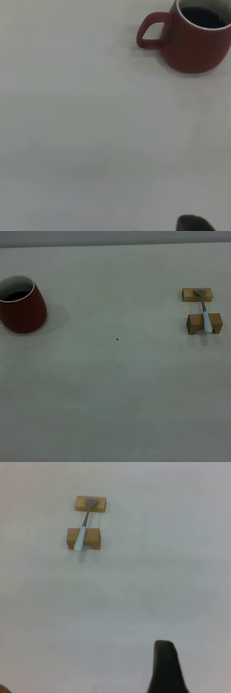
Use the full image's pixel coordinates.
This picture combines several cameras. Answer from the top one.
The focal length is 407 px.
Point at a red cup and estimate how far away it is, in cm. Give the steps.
Location: (198, 36)
Edges: (170, 10), (229, 49)
Apparent span = √((229 − 170)² + (49 − 10)²) = 71 px
Physical span ≈ 9.4 cm
Depth = focal length × physical span / apparent span = 407 × 9.4 / 71 = 53.9 cm
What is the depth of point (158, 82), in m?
0.575
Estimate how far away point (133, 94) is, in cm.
56.7
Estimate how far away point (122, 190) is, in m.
0.502
